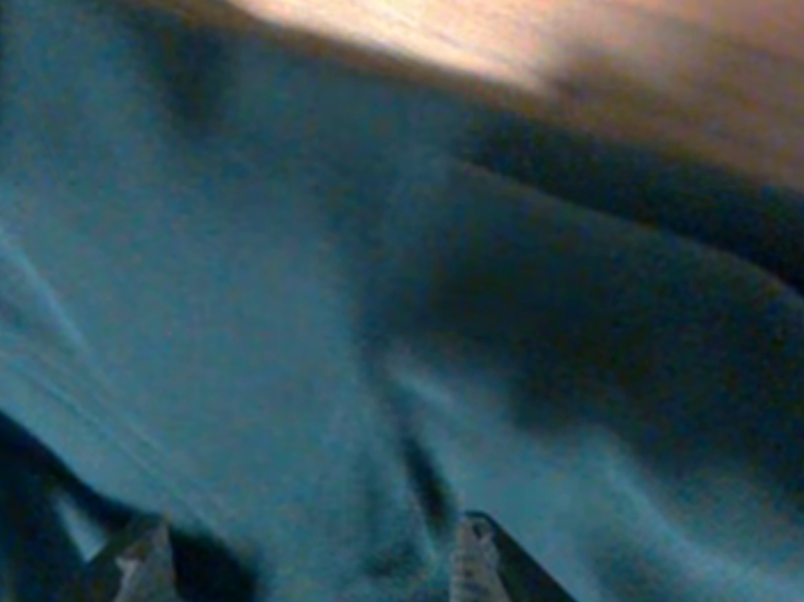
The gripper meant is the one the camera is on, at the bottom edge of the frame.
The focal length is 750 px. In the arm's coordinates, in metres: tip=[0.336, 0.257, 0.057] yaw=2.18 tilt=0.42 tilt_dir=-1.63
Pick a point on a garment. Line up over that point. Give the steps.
Garment: pixel (67, 268)
Spot straight below the gripper: (399, 440)
Gap right in the picture ≈ -0.072 m
Gap up in the picture ≈ 0.030 m
Picture right, in the arm's axes = (cos(yaw), sin(yaw)) = (cos(2.18), sin(2.18)) = (-0.572, 0.820)
Picture up, in the arm's axes = (-sin(yaw), cos(yaw)) = (-0.820, -0.572)
Move = gap right * picture right + gap up * picture up = -0.072 * (-0.572, 0.820) + 0.030 * (-0.820, -0.572) = (0.017, -0.076) m
New position = tip + move = (0.336, 0.257) + (0.017, -0.076) = (0.353, 0.181) m
Distance to move = sqrt(0.017^2 + (-0.076)^2) = 0.078 m
Lined up to begin with (within 0.02 m)? 0.078 >= 0.02, so no
